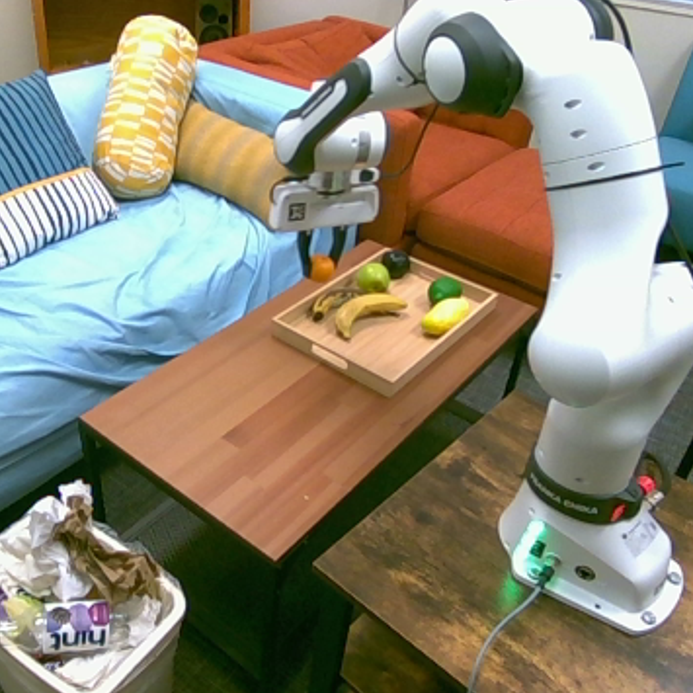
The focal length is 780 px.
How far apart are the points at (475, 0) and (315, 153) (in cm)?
33.6
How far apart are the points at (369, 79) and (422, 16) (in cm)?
11.7
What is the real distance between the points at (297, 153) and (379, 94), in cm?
17.7
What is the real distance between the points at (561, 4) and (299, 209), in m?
0.582
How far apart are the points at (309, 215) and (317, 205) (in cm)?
2.1
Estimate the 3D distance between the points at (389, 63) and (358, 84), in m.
0.048
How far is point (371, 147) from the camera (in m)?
1.178
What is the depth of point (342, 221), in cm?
136.2
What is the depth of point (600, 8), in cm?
81.5
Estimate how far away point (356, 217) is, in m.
1.369
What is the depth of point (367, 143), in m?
1.173
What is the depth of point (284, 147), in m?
1.161
